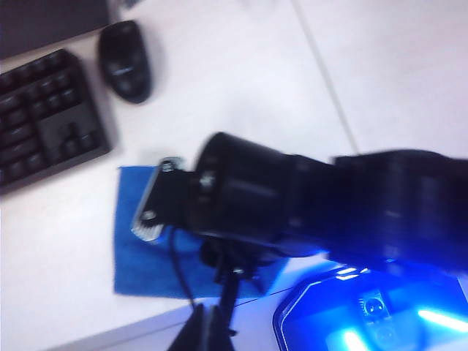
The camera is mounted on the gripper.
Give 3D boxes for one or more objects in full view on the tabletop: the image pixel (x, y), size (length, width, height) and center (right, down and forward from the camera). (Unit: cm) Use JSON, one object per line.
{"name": "black computer mouse", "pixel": [123, 59], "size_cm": [10.1, 5.6, 3.4], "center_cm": [-13.1, -13.8, 41.7]}

